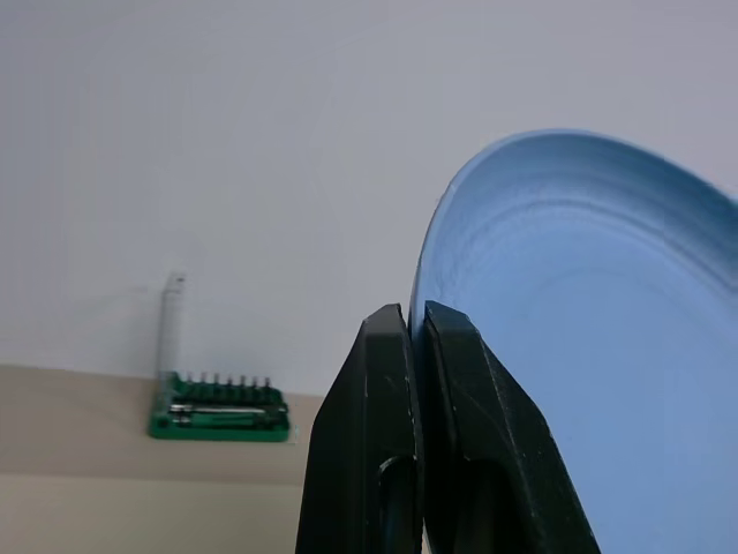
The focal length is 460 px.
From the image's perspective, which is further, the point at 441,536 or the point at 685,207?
the point at 685,207

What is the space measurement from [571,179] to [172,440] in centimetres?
46.6

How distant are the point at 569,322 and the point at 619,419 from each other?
0.105 ft

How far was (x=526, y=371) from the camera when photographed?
0.128 meters

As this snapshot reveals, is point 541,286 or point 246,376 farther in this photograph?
point 246,376

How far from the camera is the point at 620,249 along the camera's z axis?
169 mm

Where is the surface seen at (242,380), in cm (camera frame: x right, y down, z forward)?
(-16.9, 13.6, 61.0)

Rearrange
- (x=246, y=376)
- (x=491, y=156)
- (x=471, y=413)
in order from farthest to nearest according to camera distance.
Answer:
(x=246, y=376), (x=491, y=156), (x=471, y=413)

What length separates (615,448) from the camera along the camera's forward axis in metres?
0.129

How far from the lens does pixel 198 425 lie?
489 mm

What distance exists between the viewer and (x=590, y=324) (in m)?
0.148

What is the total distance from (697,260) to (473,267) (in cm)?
11.4

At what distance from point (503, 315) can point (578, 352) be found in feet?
0.095

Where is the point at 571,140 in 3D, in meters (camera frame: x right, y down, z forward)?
(0.070, -0.048, 0.156)

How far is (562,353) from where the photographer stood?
137 mm

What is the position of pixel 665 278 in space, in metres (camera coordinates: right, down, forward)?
(0.115, 0.000, 0.175)

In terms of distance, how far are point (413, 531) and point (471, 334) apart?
32 mm

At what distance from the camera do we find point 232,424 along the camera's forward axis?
1.656 feet

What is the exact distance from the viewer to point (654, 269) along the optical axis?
174mm

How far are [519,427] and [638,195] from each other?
14.8cm

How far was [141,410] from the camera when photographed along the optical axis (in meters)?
0.509

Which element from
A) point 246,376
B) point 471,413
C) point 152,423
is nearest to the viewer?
point 471,413
